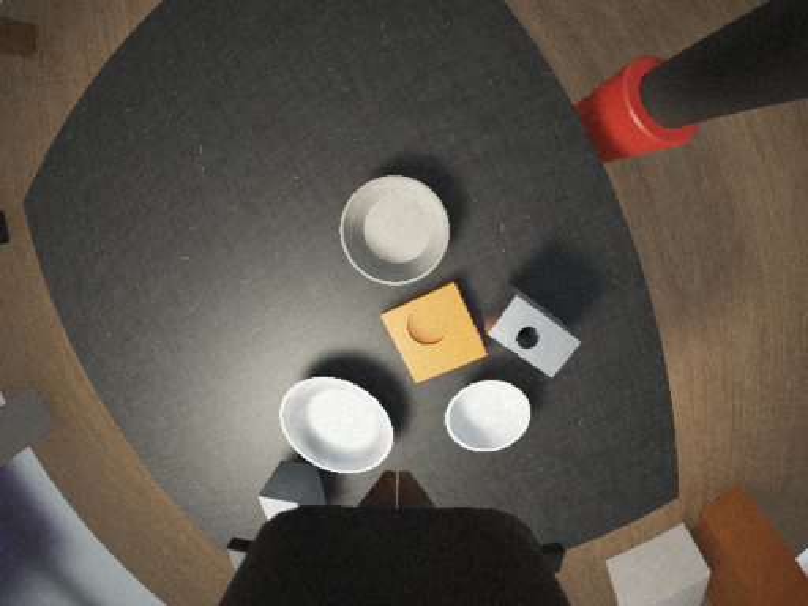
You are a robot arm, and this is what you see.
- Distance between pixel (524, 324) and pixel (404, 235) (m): 0.13 m
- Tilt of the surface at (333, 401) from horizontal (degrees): 0 degrees
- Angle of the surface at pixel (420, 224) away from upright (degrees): 89 degrees
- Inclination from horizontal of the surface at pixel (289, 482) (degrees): 90 degrees
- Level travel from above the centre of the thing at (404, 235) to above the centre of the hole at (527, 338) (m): 0.13 m
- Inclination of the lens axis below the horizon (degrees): 73 degrees
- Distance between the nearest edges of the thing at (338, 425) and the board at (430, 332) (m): 0.04 m
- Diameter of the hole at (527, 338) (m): 0.02 m
